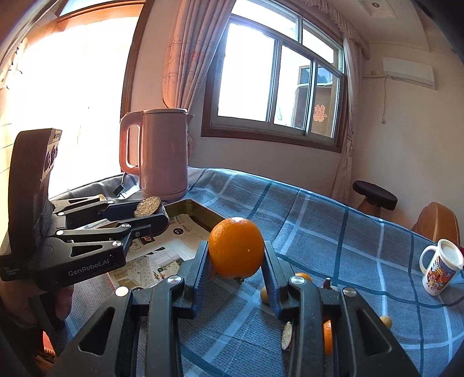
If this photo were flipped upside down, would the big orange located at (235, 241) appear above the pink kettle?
yes
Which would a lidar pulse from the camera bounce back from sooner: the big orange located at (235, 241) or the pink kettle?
the big orange
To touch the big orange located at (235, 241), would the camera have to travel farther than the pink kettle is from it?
no
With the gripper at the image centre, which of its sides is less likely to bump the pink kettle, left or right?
right
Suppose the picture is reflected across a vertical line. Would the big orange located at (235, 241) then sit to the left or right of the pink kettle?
left
